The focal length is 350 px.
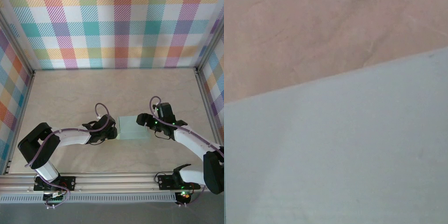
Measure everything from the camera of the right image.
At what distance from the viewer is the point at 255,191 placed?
184 mm

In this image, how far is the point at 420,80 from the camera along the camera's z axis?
0.125 m

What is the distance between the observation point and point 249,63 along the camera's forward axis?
0.264 meters

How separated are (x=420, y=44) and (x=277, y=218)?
11.3cm

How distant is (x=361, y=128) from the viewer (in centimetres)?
14.1

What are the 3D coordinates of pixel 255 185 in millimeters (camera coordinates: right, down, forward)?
(-41, 38, 184)

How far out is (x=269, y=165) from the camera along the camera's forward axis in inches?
6.98

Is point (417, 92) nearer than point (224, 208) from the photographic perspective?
Yes

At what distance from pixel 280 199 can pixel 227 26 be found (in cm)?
17.0

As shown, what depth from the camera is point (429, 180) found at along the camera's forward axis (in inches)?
4.73

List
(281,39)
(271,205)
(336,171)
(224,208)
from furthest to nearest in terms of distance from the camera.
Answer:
1. (281,39)
2. (224,208)
3. (271,205)
4. (336,171)

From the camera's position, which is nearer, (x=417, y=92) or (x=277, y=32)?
(x=417, y=92)

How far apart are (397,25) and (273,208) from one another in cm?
11.4

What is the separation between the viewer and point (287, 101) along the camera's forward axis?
17.0 cm

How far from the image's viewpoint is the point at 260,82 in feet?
0.834

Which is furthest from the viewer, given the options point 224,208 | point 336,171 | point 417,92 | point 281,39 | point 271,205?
point 281,39

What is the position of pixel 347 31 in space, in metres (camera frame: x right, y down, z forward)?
(0.007, -0.048, 0.207)

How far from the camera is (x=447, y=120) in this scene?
0.383ft

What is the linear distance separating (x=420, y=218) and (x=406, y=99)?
0.044 meters

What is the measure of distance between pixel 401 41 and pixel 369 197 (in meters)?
0.088

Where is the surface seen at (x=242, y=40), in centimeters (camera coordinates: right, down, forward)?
(-6.9, -5.4, 27.1)

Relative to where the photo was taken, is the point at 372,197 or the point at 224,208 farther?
the point at 224,208

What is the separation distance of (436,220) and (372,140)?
1.54 inches
